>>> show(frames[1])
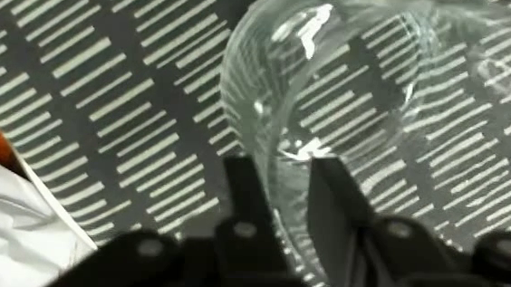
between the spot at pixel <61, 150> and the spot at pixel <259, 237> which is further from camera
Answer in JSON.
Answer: {"value": "spot at pixel <61, 150>"}
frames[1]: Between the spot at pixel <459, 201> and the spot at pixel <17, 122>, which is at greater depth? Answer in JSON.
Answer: {"value": "spot at pixel <459, 201>"}
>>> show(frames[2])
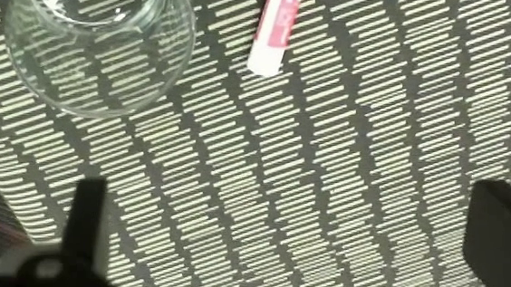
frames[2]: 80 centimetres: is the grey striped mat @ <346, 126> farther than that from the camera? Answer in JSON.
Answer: {"value": false}
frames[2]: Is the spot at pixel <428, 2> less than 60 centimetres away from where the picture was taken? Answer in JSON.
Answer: {"value": true}
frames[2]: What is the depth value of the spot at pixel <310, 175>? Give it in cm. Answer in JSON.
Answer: {"value_cm": 46.0}
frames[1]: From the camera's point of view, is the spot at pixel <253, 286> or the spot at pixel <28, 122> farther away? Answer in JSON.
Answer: {"value": "spot at pixel <28, 122>"}
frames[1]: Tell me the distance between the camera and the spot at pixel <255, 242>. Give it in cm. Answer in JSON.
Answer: {"value_cm": 12.5}
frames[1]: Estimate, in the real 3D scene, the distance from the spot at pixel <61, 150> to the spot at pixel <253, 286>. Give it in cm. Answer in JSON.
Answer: {"value_cm": 15.8}
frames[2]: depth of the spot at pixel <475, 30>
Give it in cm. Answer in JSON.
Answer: {"value_cm": 42.6}
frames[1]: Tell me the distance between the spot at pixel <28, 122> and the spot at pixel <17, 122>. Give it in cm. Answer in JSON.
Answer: {"value_cm": 0.4}
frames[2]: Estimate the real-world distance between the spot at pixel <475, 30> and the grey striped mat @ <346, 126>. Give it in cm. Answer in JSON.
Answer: {"value_cm": 9.6}
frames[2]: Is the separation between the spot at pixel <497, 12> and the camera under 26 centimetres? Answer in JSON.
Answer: {"value": false}
